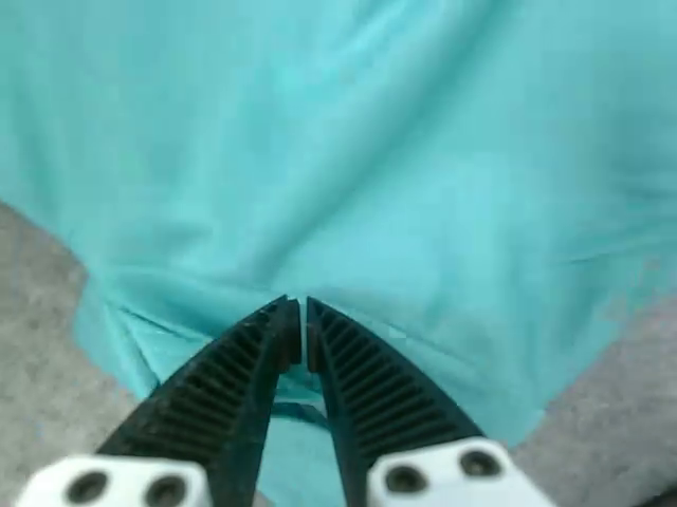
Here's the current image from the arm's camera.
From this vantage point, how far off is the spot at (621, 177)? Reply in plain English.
About 13.5 centimeters.
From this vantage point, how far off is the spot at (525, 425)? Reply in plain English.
About 15.9 centimeters.
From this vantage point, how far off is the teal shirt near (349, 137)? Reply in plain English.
About 12.8 centimeters.
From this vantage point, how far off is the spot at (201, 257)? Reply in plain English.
About 13.5 centimeters.
